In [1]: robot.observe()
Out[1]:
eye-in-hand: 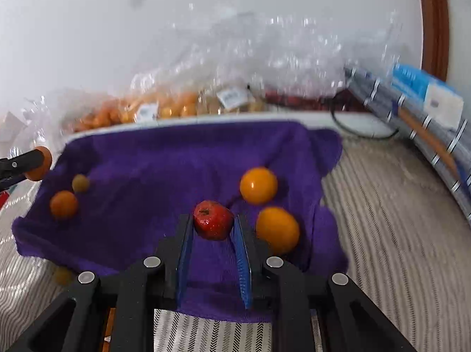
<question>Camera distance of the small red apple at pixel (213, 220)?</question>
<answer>0.112 meters</answer>
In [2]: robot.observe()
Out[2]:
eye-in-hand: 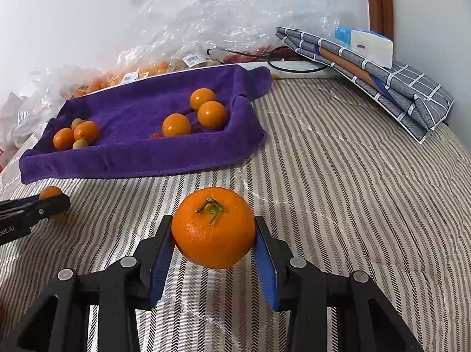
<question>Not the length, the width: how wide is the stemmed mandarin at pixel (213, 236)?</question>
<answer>0.041 meters</answer>
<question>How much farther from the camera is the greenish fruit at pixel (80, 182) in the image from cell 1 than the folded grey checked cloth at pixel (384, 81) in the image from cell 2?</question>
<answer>0.060 meters</answer>
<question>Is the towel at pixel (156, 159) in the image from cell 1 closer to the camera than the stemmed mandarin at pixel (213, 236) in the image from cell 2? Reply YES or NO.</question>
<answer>NO</answer>
